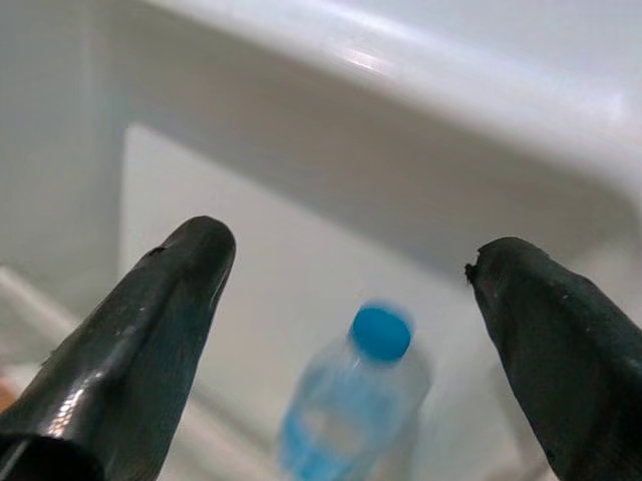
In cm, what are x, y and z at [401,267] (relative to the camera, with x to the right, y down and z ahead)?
(4.6, 1.7, 23.0)

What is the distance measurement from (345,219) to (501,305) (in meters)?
0.154

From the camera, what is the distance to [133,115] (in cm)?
28.1

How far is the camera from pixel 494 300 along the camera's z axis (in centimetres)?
9.2

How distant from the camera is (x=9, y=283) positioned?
0.281 m

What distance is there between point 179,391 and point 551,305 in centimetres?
6.8

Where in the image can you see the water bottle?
(357, 413)

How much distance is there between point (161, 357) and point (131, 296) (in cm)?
1.1

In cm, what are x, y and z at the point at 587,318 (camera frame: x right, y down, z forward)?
(4.4, 1.3, 6.5)

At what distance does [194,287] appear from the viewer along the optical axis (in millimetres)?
75

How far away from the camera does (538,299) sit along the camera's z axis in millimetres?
75

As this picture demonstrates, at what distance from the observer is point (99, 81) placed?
0.270m

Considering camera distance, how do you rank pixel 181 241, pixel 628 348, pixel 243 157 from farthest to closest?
pixel 243 157 → pixel 181 241 → pixel 628 348

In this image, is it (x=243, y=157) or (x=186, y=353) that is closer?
(x=186, y=353)

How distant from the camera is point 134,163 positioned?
0.986ft

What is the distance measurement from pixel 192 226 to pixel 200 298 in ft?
0.068

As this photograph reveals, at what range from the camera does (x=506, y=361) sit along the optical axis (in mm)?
86

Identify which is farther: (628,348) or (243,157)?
(243,157)
